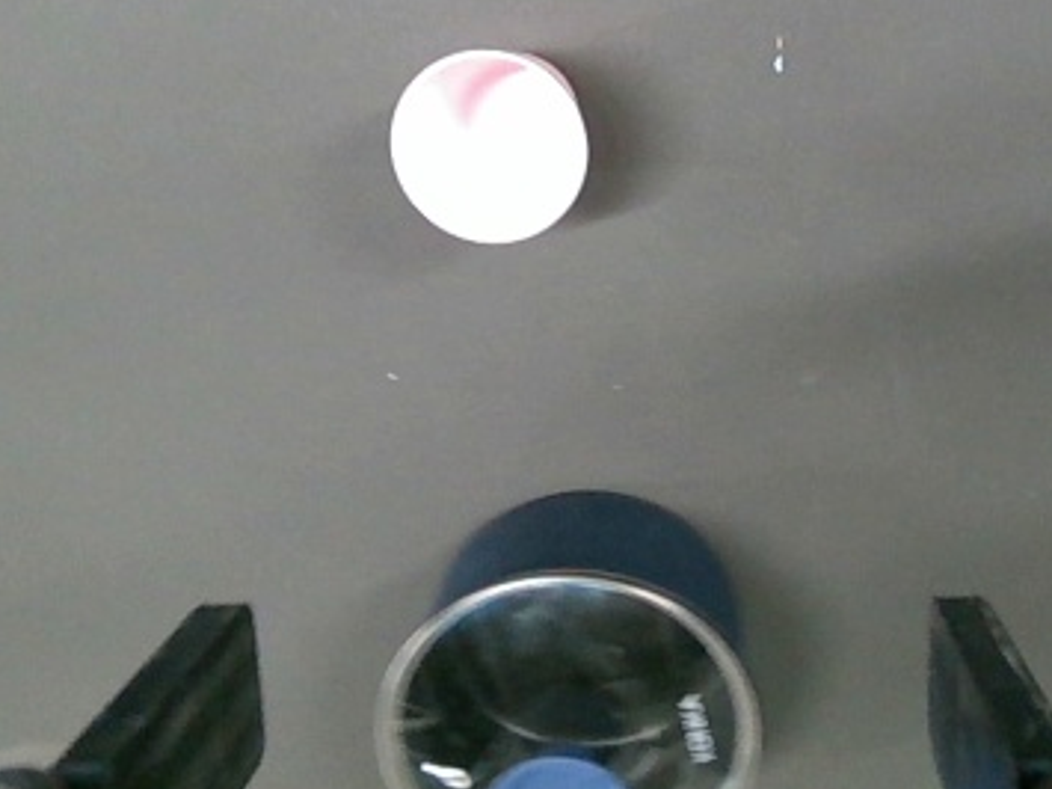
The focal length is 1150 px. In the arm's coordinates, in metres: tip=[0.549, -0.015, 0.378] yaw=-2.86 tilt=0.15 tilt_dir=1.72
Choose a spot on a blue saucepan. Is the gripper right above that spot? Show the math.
Blue saucepan: at (576, 719)
Going straight down, the gripper lands at: (664, 180)
Offset right in the picture ≈ -0.042 m
Offset up in the picture ≈ -0.227 m
Picture right, in the arm's axes = (cos(yaw), sin(yaw)) = (cos(-2.86), sin(-2.86)) = (-0.961, -0.278)
Picture up, in the arm's axes = (-sin(yaw), cos(yaw)) = (0.278, -0.961)
Move = offset right × picture right + offset up × picture up = -0.042 × (-0.961, -0.278) + (-0.227) × (0.278, -0.961) = (-0.023, 0.230) m
Goal = tip + move = (0.549, -0.015) + (-0.023, 0.230) = (0.526, 0.215) m
Distance to move = √((-0.023)² + 0.230²) = 0.231 m
Lined up (within 0.02 m)? 0.231 ≥ 0.02, so no
